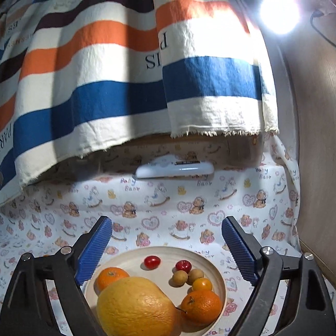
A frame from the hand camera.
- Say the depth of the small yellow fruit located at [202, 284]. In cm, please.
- approx. 16.3 centimeters
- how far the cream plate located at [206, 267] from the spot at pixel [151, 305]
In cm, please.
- approx. 14.3 centimeters
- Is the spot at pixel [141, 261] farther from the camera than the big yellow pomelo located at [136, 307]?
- yes
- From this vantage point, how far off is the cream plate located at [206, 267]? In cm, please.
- approx. 20.6 centimeters
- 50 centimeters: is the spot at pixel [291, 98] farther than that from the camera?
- no
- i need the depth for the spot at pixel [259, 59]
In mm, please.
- approx. 180 millimeters
